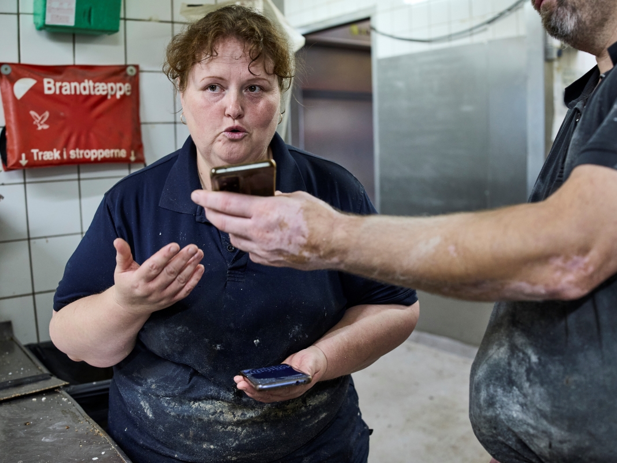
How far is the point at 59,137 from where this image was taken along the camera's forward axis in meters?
2.07

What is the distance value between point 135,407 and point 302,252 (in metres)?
0.74

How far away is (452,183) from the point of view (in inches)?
147

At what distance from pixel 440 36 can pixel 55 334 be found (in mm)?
3198

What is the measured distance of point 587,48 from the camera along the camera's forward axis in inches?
39.6

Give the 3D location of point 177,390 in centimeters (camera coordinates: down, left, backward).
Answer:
(37, 30, -130)

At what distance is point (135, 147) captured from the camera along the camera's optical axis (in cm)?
222

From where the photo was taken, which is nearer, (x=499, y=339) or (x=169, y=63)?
(x=499, y=339)

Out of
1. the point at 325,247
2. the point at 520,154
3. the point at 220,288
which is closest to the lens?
the point at 325,247

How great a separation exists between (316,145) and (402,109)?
1.69 m

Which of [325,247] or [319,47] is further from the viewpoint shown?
[319,47]

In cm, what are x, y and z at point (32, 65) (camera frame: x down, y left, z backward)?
(-58, 97, -200)

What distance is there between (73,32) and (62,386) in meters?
1.25

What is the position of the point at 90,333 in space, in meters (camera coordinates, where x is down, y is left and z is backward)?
(0.23, 0.49, -1.27)

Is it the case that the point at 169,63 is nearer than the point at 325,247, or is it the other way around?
the point at 325,247

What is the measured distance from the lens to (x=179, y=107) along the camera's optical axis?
2.34 m

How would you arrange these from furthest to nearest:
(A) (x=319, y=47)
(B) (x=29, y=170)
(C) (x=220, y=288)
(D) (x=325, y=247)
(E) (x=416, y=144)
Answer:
(A) (x=319, y=47) → (E) (x=416, y=144) → (B) (x=29, y=170) → (C) (x=220, y=288) → (D) (x=325, y=247)

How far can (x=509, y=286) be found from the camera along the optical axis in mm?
805

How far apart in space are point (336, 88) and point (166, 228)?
4.53 meters

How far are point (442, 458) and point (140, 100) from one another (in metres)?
2.11

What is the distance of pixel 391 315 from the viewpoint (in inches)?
56.6

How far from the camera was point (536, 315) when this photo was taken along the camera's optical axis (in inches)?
37.5

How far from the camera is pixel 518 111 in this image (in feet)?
10.9
